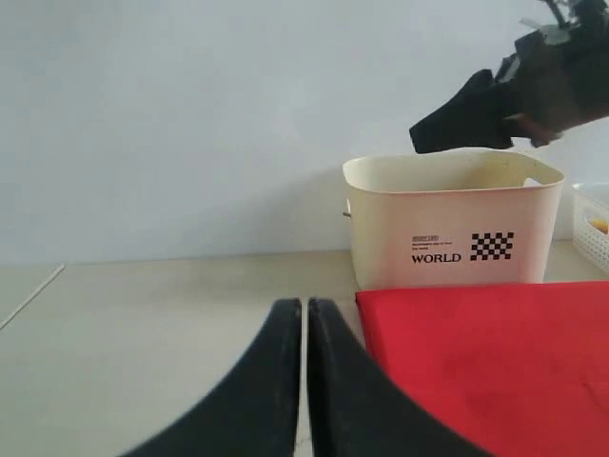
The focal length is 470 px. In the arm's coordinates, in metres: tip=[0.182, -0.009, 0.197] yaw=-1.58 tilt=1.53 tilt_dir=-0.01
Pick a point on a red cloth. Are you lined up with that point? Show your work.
Red cloth: at (506, 362)
Where the gripper would land, going straight down: below the picture
Offset right in the picture ≈ 0.172 m
Offset up in the picture ≈ 0.245 m
Picture right, in the arm's axes = (cos(yaw), sin(yaw)) = (cos(-1.58), sin(-1.58)) = (-0.009, -1.000)
Picture up, in the arm's axes = (-sin(yaw), cos(yaw)) = (1.000, -0.009)
Move = offset right × picture right + offset up × picture up = 0.172 × (-0.009, -1.000) + 0.245 × (1.000, -0.009) = (0.243, -0.174) m
Target = tip + move = (0.182, -0.009) + (0.243, -0.174) = (0.425, -0.183) m
Length of the move = √(0.243² + (-0.174)²) = 0.299 m
Lined up (within 0.02 m)? 0.299 ≥ 0.02, so no
